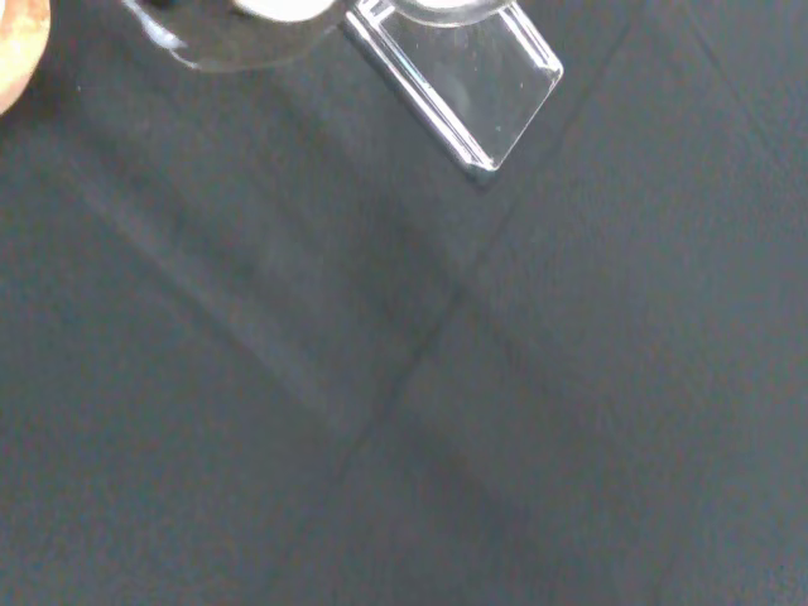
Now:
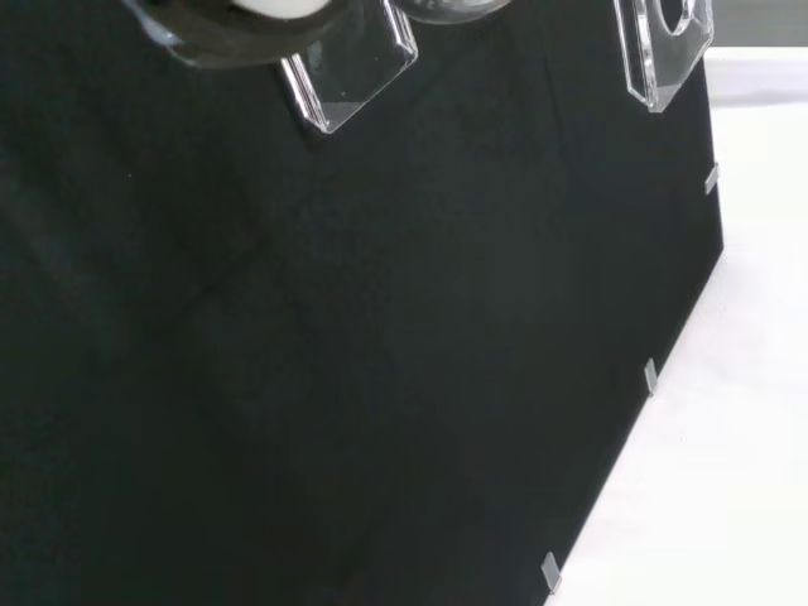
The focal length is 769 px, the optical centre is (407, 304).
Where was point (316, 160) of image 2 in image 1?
[490, 200]
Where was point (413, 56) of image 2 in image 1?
[558, 72]
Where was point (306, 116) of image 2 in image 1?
[468, 161]
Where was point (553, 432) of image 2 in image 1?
out of view
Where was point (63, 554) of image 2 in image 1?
out of view
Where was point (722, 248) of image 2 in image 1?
out of view
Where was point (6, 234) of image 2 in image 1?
[226, 340]
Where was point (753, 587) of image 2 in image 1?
out of view
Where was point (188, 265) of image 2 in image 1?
[395, 332]
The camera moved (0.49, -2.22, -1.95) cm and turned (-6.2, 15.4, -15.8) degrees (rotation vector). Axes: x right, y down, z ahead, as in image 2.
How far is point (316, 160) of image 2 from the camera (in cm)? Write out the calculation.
Same point in image 1: (490, 200)
Lens distortion: small
Corrected for the turn = (490, 200) rotated by (6.2, -15.4, 15.8) degrees = (322, 112)
Parallax in y = 112 - 160 = -48 px
Pixels from centre = 112 - 304 = -192 px
Depth = (focal length * move down - pixels from centre * move ahead) / parallax = (769 * (-2.22) - (-192) * (-1.95)) / (-48) = (-1707.18 - 374.4) / (-48) = -2081.58 / (-48) = 43.4 cm
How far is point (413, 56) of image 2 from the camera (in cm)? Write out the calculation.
Same point in image 1: (558, 72)
Lens distortion: small
Corrected for the turn = (558, 72) rotated by (6.2, -15.4, 15.8) degrees = (423, 9)
Parallax in y = 9 - 56 = -47 px
Pixels from centre = 9 - 304 = -295 px
Depth = (focal length * move down - pixels from centre * move ahead) / parallax = (769 * (-2.22) - (-295) * (-1.95)) / (-47) = (-1707.18 - 575.25) / (-47) = -2282.43 / (-47) = 48.6 cm
